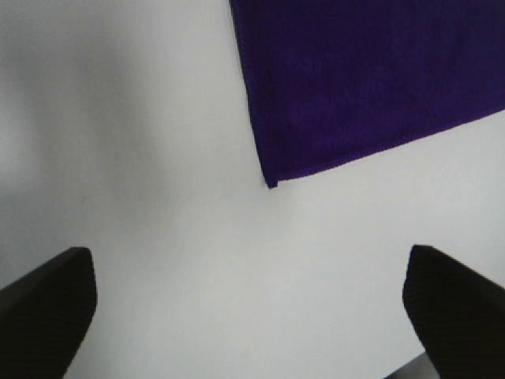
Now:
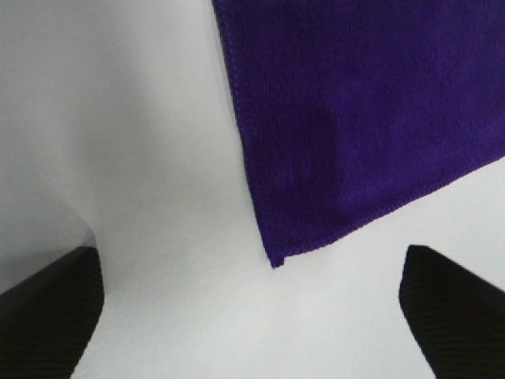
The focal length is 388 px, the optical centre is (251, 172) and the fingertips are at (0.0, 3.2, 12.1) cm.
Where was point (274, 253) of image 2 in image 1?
[269, 177]
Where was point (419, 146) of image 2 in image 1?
[382, 109]
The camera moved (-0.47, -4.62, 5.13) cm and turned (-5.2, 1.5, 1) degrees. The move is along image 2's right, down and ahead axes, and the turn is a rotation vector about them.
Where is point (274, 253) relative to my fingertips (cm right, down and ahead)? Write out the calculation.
Same point in image 1: (269, 177)
Lens distortion: small
Corrected for the turn = (269, 177) rotated by (5.2, -1.5, -1) degrees = (259, 142)
Parallax in y = 142 - 253 = -111 px
Pixels from centre = 142 - 172 = -30 px
Depth = (focal length * move down - pixels from centre * move ahead) / parallax = (388 * (-4.62) - (-30) * 5.13) / (-111) = (-1792.56 - (-153.9)) / (-111) = -1638.66 / (-111) = 14.8 cm
Right of the camera = (x - centre x) * depth / focal length = (274 - 251) * 14.8 / 388 = 0.9 cm
Down from the camera = (y - centre y) * depth / focal length = (253 - 172) * 14.8 / 388 = 3.1 cm
Offset = (right, down, depth) - fingertips = (0.9, 3.1, 14.8) - (0.0, 3.2, 12.1) = (0.9, -0.1, 2.7) cm
Is that point where the fingertips would close? no
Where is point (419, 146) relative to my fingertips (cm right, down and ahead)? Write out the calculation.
Same point in image 1: (382, 109)
Lens distortion: small
Corrected for the turn = (382, 109) rotated by (5.2, -1.5, -1) degrees = (372, 71)
Parallax in y = 71 - 146 = -75 px
Pixels from centre = 71 - 172 = -101 px
Depth = (focal length * move down - pixels from centre * move ahead) / parallax = (388 * (-4.62) - (-101) * 5.13) / (-75) = (-1792.56 - (-518.13)) / (-75) = -1274.43 / (-75) = 17.0 cm
Right of the camera = (x - centre x) * depth / focal length = (419 - 251) * 17.0 / 388 = 7.4 cm
Down from the camera = (y - centre y) * depth / focal length = (146 - 172) * 17.0 / 388 = -1.1 cm
Offset = (right, down, depth) - fingertips = (7.4, -1.1, 17.0) - (0.0, 3.2, 12.1) = (7.4, -4.3, 4.9) cm
Is that point where the fingertips would close? no
